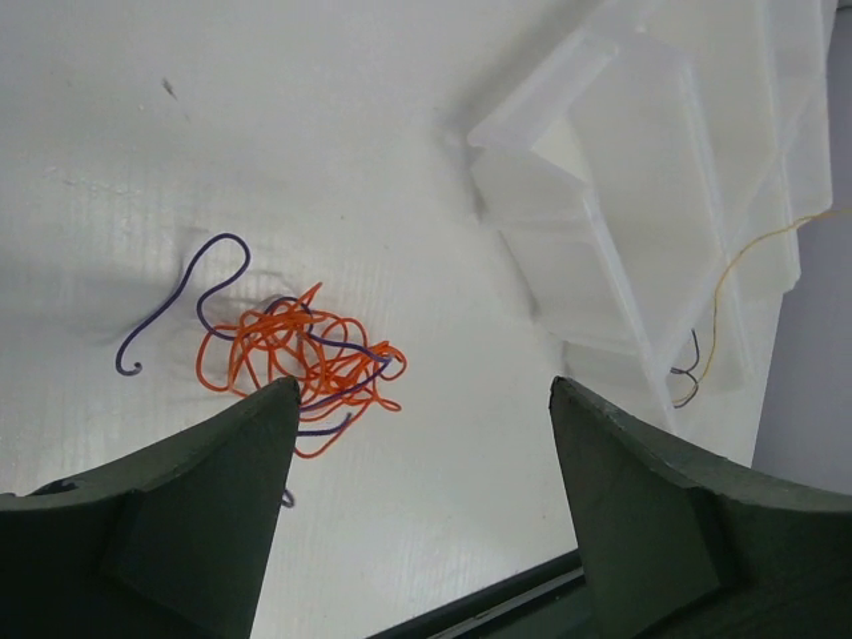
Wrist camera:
Am I, at my fingertips, closer than 50 cm to the tray at (626,200)? Yes or no?
=> yes
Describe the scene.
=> A tangle of orange and purple strands lies on a pale surface between two dark gripper fingers. At the upper right are whitish, translucent plastic containers, with a thin yellow strand and a dark strand at the right.
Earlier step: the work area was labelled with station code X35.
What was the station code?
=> X35
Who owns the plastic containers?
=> The photo doesn't show who owns them, so I can't tell.
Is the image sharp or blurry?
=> Slightly soft, but mostly clear
